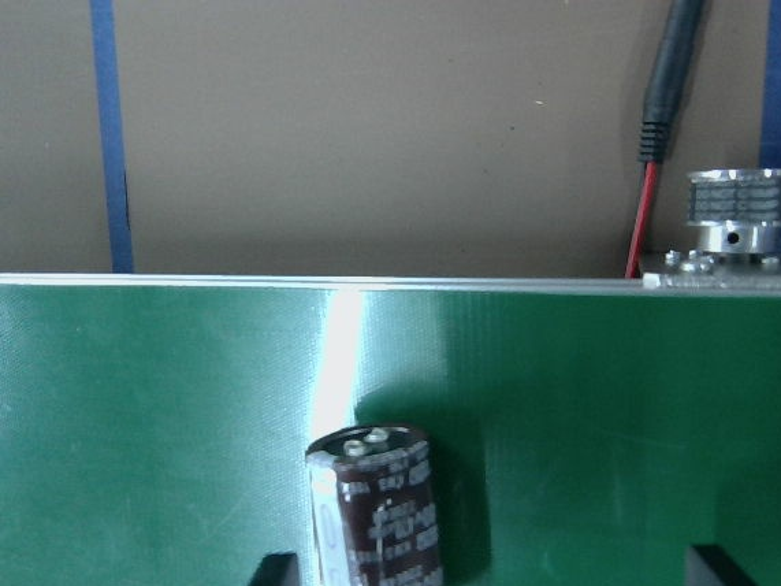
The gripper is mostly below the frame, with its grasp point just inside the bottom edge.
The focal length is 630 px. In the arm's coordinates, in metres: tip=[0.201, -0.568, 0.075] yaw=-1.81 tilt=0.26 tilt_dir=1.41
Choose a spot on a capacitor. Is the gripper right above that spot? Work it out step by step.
Capacitor: at (375, 519)
Where the gripper would land: (498, 537)
Offset right in the picture ≈ -0.026 m
Offset up in the picture ≈ 0.014 m
Picture right, in the arm's axes = (cos(yaw), sin(yaw)) = (cos(-1.81), sin(-1.81)) = (-0.237, -0.972)
Picture up, in the arm's axes = (-sin(yaw), cos(yaw)) = (0.972, -0.237)
Move = offset right · picture right + offset up · picture up = -0.026 · (-0.237, -0.972) + 0.014 · (0.972, -0.237) = (0.020, 0.022) m
Goal = tip + move = (0.201, -0.568) + (0.020, 0.022) = (0.221, -0.546) m
Length of the move = √(0.020² + 0.022²) = 0.030 m
Lined up (within 0.02 m)? 0.030 ≥ 0.02, so no
